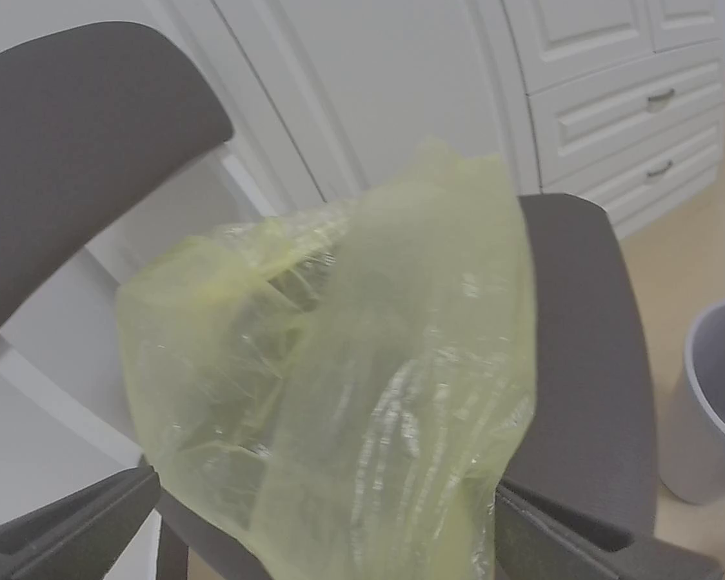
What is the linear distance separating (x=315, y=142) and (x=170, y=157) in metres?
0.24

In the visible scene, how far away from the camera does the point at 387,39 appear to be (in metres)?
0.42

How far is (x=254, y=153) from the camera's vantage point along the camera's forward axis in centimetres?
46.6

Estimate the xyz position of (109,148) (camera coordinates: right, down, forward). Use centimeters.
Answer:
(-22.8, -13.7, 24.4)

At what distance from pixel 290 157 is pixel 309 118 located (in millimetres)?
64

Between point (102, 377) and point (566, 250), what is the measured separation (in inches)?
31.20

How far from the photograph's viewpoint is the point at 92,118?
230 mm

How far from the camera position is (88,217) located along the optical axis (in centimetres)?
22.7

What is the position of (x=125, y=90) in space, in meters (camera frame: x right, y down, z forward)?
(-0.230, -0.208, 0.256)

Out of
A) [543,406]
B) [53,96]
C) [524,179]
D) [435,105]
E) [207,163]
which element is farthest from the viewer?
[524,179]

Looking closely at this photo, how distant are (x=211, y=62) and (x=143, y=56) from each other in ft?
0.40

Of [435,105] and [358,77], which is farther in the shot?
[435,105]

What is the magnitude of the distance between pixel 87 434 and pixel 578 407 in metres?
0.37

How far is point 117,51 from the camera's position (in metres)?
0.25

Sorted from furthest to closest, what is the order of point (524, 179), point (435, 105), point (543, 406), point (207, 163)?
point (524, 179)
point (435, 105)
point (207, 163)
point (543, 406)

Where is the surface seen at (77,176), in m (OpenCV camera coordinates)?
(-0.242, -0.104, 0.219)

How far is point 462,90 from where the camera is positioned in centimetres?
49.1

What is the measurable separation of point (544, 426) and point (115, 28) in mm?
514

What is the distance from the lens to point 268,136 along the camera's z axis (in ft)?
1.50

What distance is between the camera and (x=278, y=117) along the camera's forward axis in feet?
1.47

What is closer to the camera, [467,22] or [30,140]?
[30,140]

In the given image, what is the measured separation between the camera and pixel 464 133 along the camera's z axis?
534 millimetres

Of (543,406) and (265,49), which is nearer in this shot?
(543,406)
